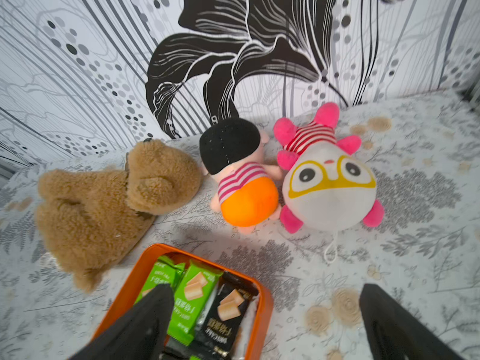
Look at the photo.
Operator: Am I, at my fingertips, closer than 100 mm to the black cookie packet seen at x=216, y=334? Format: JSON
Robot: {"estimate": false}
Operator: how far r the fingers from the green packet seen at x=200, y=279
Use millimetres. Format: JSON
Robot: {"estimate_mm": 205}
